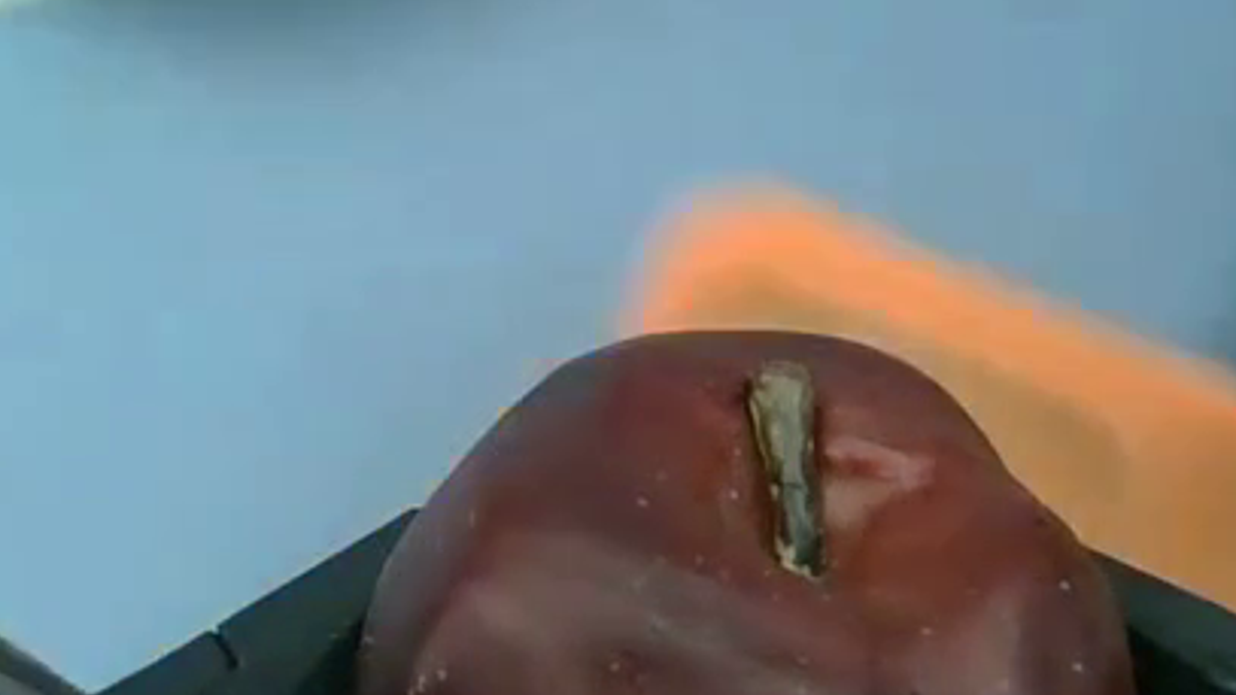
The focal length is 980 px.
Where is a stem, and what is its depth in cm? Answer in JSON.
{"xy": [781, 383], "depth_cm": 7.6}
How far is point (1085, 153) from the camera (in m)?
0.22
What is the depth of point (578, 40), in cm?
22.3
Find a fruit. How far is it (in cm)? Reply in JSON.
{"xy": [748, 687], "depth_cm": 6.2}
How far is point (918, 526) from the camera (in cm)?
7.0
